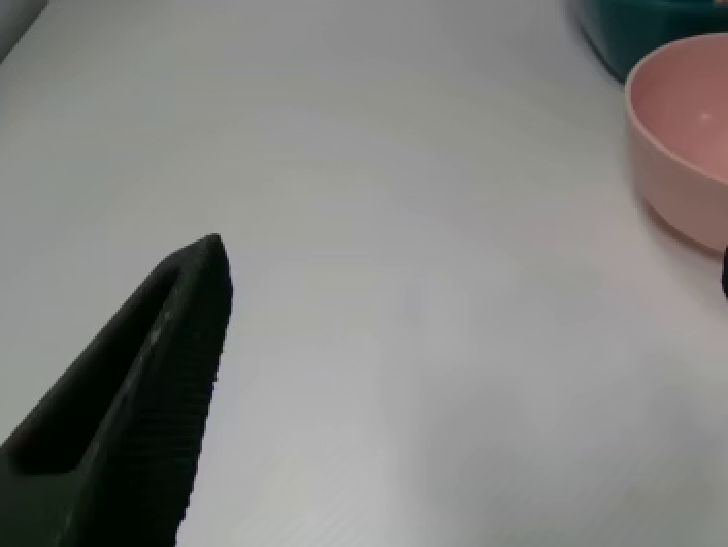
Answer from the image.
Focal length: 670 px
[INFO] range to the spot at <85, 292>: 38.9 cm
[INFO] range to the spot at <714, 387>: 30.0 cm
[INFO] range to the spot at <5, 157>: 48.9 cm
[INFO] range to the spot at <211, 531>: 28.2 cm
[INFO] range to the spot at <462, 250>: 38.0 cm
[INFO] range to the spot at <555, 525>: 26.6 cm
